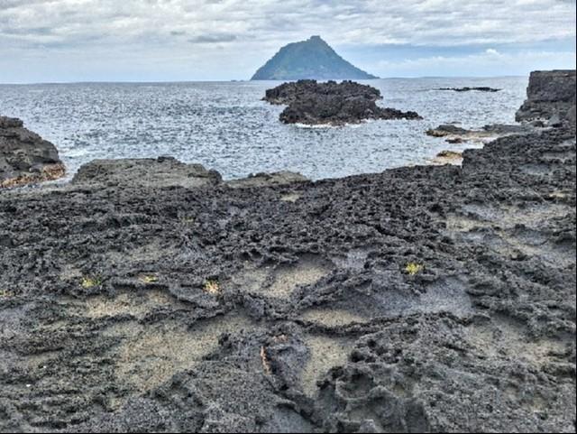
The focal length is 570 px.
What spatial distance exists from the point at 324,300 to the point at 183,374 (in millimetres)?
3737

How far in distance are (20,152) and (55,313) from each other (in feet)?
88.4

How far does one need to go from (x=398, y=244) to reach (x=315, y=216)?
458cm

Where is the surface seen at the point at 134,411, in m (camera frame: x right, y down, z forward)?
(-2.19, 2.77, 8.13)

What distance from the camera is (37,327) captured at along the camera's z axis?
12.1 meters

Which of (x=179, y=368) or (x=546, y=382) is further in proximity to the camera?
(x=179, y=368)

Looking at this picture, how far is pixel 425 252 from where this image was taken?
1307cm

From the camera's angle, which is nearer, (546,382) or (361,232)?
(546,382)

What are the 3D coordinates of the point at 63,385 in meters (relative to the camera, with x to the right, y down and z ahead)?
(-3.82, 2.87, 9.70)

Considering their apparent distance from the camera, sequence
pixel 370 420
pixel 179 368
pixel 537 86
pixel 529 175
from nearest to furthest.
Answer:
1. pixel 370 420
2. pixel 179 368
3. pixel 529 175
4. pixel 537 86

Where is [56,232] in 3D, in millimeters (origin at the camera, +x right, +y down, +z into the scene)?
(-7156, 472, 17594)

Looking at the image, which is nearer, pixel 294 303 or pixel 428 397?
pixel 428 397

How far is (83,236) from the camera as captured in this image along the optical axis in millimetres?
16969

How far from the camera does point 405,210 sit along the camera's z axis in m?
16.4

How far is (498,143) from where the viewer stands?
23219 mm

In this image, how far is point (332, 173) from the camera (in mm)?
35188

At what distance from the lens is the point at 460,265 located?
40.4 feet

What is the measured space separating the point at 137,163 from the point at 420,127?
39.3 m

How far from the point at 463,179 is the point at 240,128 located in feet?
161

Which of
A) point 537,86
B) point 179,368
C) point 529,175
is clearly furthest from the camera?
point 537,86

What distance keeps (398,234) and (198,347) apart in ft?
20.2

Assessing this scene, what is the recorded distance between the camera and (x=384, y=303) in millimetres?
11258

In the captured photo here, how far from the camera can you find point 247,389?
8.40 m
